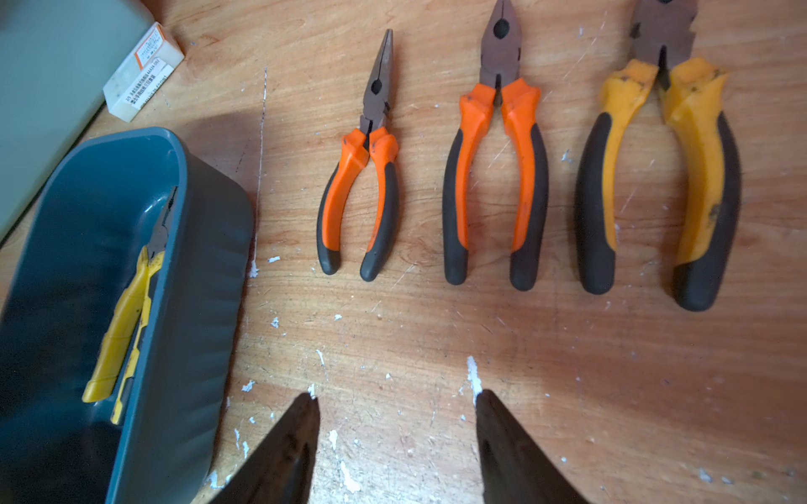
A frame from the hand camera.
Question: If I wanted my jaws lined up with the teal storage box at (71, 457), how far would I slide sideways? Give it in cm. A rough figure will do.
Answer: 25 centimetres left, roughly.

Question: Compute the distance from the fingertips to the pliers at (690, 81). Give it in cm. A rough figure will do.
Answer: About 18 centimetres straight-line.

Question: Camera-to-teal storage box range? Give it in cm. A rough figure will do.
Answer: The teal storage box sits about 22 centimetres away.

